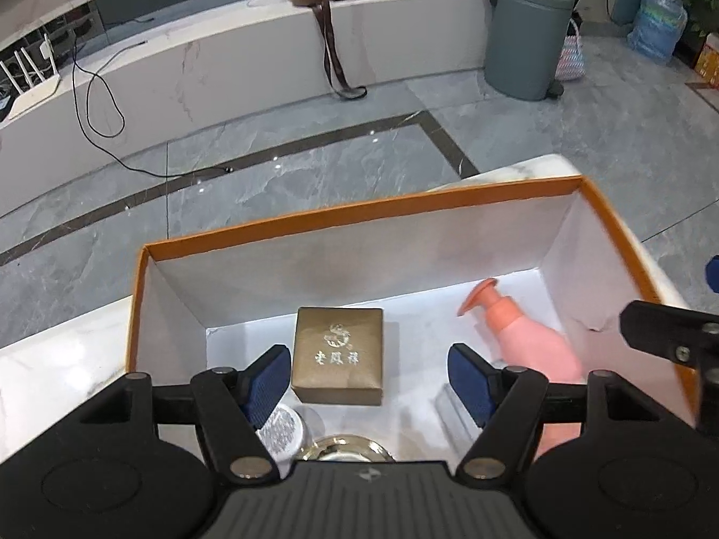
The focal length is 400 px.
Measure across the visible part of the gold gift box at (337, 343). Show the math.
Actual span ≈ 6.4 cm
Opposite edges: (336, 404), (338, 308)
Span in the image = √((338 − 336)² + (404 − 308)²) = 96 px
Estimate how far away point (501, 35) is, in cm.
108.2
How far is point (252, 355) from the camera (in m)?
0.287
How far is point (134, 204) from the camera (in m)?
0.948
